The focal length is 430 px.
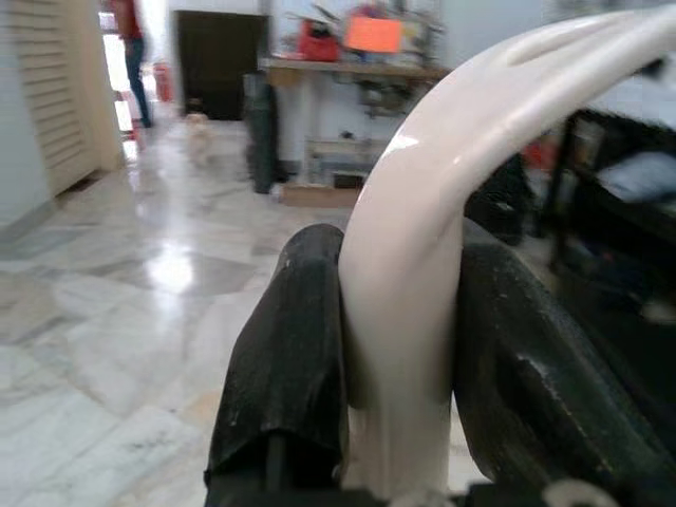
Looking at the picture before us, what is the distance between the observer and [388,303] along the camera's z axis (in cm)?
6.5

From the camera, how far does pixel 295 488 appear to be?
94mm

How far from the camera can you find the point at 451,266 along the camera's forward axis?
0.066 m

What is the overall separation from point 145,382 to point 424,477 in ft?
3.881

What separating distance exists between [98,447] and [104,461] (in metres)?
0.040

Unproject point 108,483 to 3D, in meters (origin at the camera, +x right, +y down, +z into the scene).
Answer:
(-0.469, 0.481, 0.868)

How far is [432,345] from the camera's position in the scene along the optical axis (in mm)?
68

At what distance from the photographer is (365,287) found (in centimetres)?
6.7

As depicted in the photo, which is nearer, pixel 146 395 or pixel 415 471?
pixel 415 471

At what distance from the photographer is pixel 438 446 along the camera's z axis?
0.082 meters

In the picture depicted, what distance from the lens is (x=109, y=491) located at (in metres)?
0.854

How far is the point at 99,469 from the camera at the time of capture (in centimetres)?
89.1

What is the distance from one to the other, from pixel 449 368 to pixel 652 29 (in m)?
0.085

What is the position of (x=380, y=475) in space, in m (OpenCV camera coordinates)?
(0.008, 0.043, 0.080)

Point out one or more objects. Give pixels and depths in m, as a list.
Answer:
- curved cream dustpan handle (423, 264): 0.063 m

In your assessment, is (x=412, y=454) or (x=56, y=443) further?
(x=56, y=443)

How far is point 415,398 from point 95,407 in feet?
3.864
